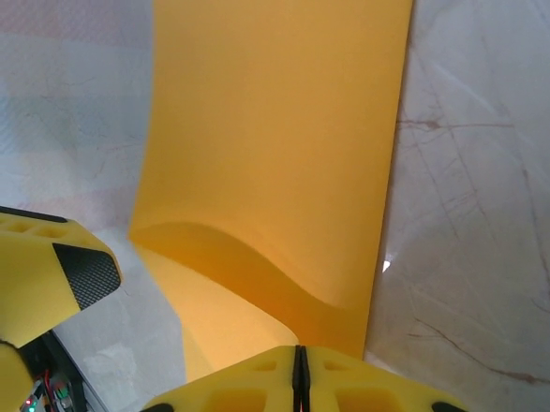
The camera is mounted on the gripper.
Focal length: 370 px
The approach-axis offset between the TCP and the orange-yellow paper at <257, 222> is 3.6 centimetres.
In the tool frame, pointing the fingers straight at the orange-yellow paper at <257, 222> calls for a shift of 1.4 centimetres left and 2.3 centimetres up.
